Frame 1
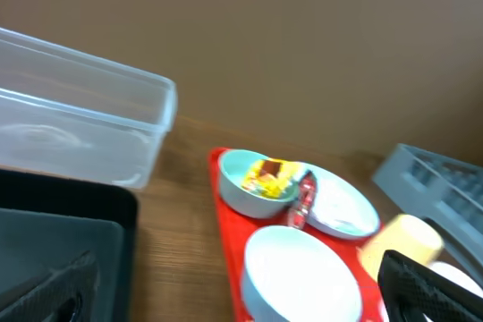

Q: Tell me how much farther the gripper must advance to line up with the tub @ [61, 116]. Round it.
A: 21 cm
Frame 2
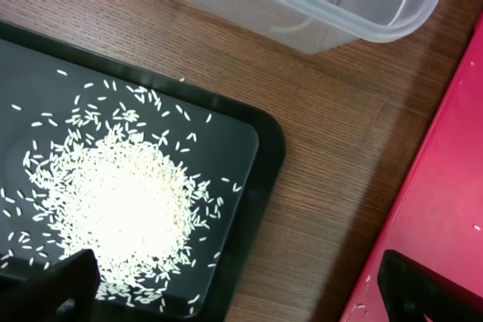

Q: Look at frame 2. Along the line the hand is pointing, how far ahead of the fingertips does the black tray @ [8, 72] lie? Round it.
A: 12 cm
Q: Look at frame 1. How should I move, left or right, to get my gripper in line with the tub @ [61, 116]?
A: left
